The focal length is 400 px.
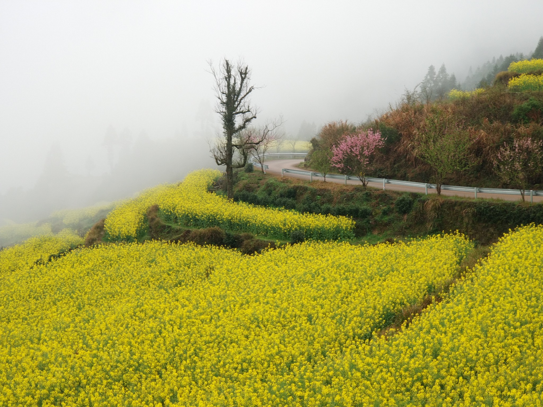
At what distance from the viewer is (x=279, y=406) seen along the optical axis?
8.83 meters

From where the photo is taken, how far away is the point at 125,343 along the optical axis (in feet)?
39.7

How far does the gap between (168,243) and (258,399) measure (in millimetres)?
16422

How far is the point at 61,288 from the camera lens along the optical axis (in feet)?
58.5

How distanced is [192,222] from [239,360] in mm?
16741

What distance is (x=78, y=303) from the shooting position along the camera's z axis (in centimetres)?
1616

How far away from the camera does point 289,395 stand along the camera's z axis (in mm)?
9195

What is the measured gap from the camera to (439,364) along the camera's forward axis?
9117mm

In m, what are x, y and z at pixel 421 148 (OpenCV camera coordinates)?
(8.64, -3.15, 22.88)

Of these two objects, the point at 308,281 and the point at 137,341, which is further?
the point at 308,281

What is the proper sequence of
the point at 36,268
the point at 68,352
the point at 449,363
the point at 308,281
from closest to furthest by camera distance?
the point at 449,363, the point at 68,352, the point at 308,281, the point at 36,268

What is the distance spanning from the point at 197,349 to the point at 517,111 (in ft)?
85.4

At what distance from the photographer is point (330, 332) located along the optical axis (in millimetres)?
11203

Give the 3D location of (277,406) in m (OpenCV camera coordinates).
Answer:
(0.15, 4.52, 8.85)

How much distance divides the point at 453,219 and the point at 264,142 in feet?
82.6

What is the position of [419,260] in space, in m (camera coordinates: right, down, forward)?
(5.91, 2.26, 15.80)

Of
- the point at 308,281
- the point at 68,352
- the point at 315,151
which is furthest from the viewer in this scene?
the point at 315,151

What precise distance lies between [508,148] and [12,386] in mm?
22271

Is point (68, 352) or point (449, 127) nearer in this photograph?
point (68, 352)

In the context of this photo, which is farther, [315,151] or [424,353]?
[315,151]

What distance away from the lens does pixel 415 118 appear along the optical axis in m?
29.1

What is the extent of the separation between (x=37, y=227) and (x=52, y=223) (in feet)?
6.26

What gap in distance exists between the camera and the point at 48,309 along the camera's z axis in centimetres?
1602
